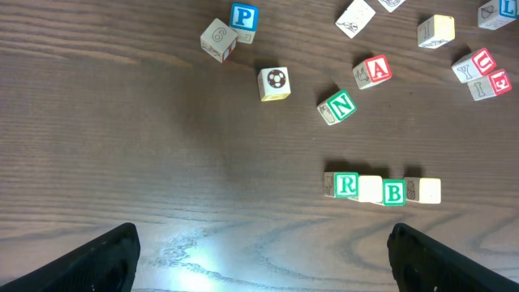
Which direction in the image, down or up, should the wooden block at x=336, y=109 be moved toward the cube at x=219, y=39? up
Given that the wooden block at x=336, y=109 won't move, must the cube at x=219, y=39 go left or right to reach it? right
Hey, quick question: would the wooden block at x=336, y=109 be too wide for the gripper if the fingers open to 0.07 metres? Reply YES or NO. NO
